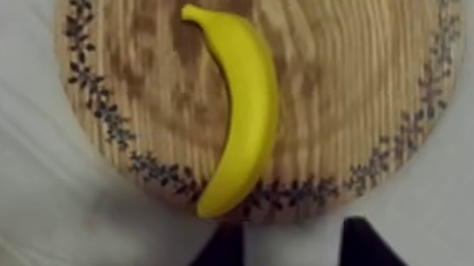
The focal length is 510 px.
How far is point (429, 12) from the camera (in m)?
0.376
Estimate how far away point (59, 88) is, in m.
0.399
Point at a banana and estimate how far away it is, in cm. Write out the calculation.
Position in the image: (236, 42)
Opposite edges: (227, 13), (241, 201)
Apparent size = √((241 - 227)² + (201 - 13)²) = 189 px
Physical size ≈ 13.8 cm
Distance from the camera = focal length · physical size / apparent size = 510 · 13.8 / 189 = 37.2 cm
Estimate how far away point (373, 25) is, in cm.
38.3
